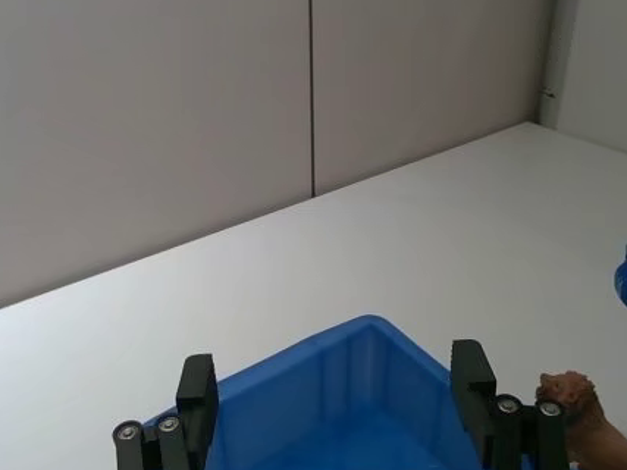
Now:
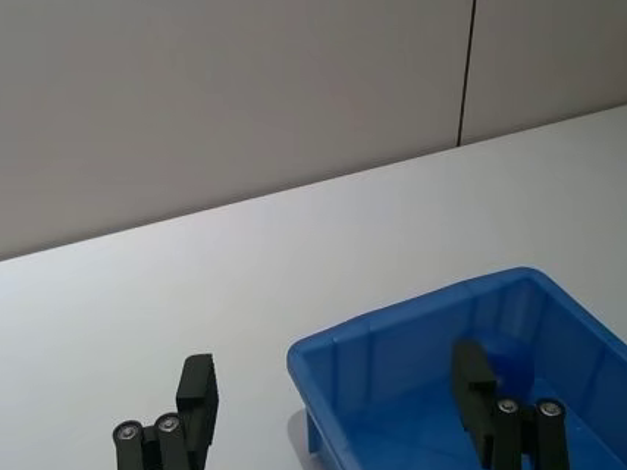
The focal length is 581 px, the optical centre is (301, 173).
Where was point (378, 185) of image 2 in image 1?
[234, 245]
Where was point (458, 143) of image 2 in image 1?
[313, 193]
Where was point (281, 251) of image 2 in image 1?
[134, 327]
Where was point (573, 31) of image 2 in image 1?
[405, 82]
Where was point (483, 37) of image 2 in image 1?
[323, 93]
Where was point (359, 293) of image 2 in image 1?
[216, 360]
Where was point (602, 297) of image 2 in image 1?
[448, 332]
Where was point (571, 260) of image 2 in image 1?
[419, 299]
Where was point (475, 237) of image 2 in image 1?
[329, 287]
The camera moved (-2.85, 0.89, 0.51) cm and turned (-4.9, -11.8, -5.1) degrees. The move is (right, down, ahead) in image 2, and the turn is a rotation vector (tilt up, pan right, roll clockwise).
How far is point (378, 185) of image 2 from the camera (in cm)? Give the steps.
Match in image 1: (234, 245)
Lens distortion: small
Corrected for the turn = (234, 245) rotated by (4.9, 11.8, 5.1) degrees = (350, 194)
Disparity in x = 350 - 378 = -28 px
Pixels from centre = 350 - 301 = 49 px
Depth = (focal length * move right - pixels from centre * move ahead) / disparity = (581 * (-2.85) - 49 * 0.51) / (-28) = (-1655.85 - 24.99) / (-28) = -1680.84 / (-28) = 60.0 cm
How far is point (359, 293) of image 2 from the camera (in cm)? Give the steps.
Match in image 1: (216, 360)
Lens distortion: small
Corrected for the turn = (216, 360) rotated by (4.9, 11.8, 5.1) degrees = (323, 302)
Disparity in x = 323 - 359 = -36 px
Pixels from centre = 323 - 301 = 22 px
Depth = (focal length * move right - pixels from centre * move ahead) / disparity = (581 * (-2.85) - 22 * 0.51) / (-36) = (-1655.85 - 11.22) / (-36) = -1667.07 / (-36) = 46.3 cm
